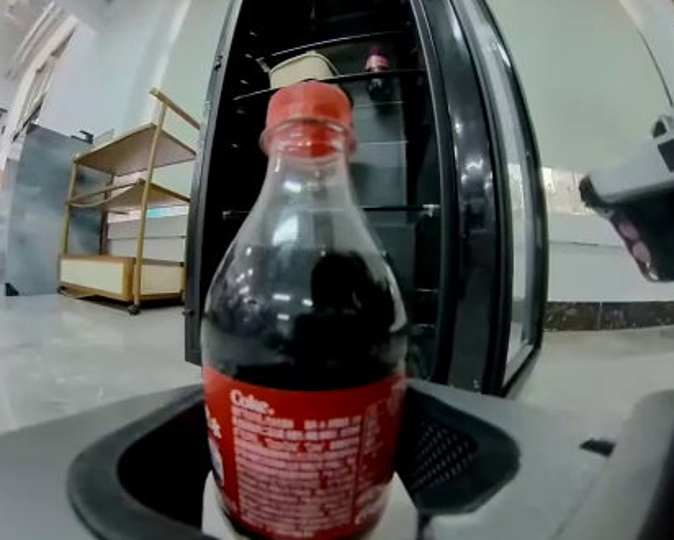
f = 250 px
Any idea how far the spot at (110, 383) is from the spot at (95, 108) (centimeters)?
216.6 cm
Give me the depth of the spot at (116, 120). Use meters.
1.063 m
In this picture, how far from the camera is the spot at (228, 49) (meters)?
0.332 m
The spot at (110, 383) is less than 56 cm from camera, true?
yes
